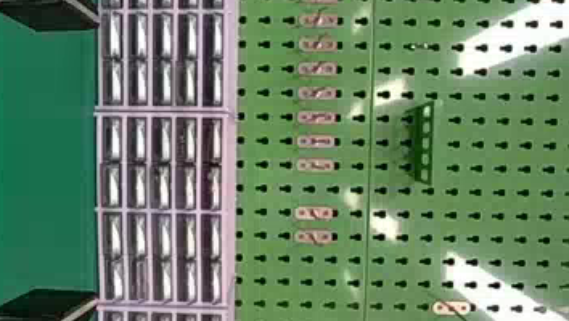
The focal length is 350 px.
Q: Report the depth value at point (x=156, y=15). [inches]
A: 22.1 inches
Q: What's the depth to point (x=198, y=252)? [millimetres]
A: 574 millimetres
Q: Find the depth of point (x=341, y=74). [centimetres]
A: 71.9 centimetres
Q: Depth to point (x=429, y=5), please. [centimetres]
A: 71.7 centimetres
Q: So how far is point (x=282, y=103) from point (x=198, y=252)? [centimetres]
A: 33.8 centimetres
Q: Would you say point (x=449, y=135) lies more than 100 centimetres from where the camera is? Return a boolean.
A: false
